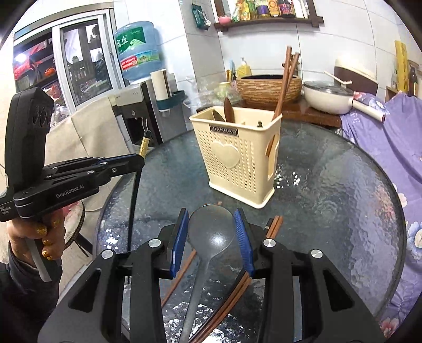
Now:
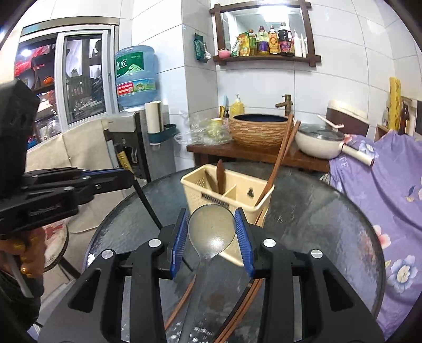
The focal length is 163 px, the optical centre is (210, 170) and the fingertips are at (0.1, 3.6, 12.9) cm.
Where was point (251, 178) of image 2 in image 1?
[258, 110]
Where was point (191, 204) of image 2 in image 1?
[201, 144]
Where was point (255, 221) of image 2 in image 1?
[266, 149]
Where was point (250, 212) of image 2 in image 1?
[260, 132]
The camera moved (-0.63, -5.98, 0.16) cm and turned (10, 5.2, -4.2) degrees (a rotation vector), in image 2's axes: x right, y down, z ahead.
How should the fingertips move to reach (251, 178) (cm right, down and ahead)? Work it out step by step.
Same point in image 1: (258, 110)
Lens distortion: too large to triangulate
Estimated depth ≈ 26.5 cm
Right of the camera = (x - centre x) × depth / focal length = (251 - 210) × 26.5 / 163 = 6.7 cm
Down from the camera = (y - centre y) × depth / focal length = (178 - 170) × 26.5 / 163 = 1.3 cm
From the fingertips = (right, down, depth) - fingertips = (6.7, 1.3, 26.5) - (0.1, 3.6, 12.9) = (6.6, -2.3, 13.6) cm
Would the fingertips close on that exact spot? no
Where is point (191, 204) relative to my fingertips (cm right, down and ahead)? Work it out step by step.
Same point in image 1: (201, 144)
Lens distortion: small
Corrected for the turn = (201, 144) rotated by (-10, -5.2, 4.2) degrees = (187, 171)
Shift in y = 171 - 204 = -33 px
Pixels from centre = 171 - 170 = 1 px
Depth = (focal length × move down - pixels from centre × move ahead) / shift = (163 × (-5.98) - 1 × 0.16) / (-33) = (-974.74 - 0.16) / (-33) = -974.9 / (-33) = 29.5 cm
Right of the camera ≈ -3.6 cm
Down from the camera ≈ 6.4 cm
From the fingertips = (right, down, depth) - fingertips = (-3.6, 6.4, 29.5) - (0.1, 3.6, 12.9) = (-3.7, 2.8, 16.6) cm
Would the fingertips close on that exact spot? no
